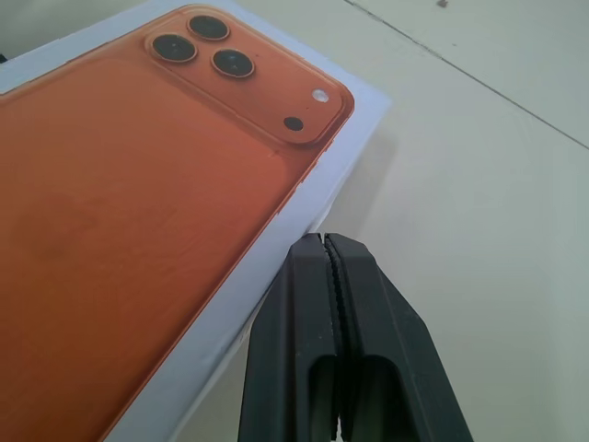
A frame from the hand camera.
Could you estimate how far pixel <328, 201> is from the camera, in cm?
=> 10.6 cm
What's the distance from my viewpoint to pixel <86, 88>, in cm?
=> 10.2 cm
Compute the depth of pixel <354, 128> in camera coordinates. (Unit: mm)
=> 122 mm
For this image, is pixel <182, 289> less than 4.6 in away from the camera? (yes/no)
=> yes
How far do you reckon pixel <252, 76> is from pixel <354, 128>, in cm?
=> 3.9 cm
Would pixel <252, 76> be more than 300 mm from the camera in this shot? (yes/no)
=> no
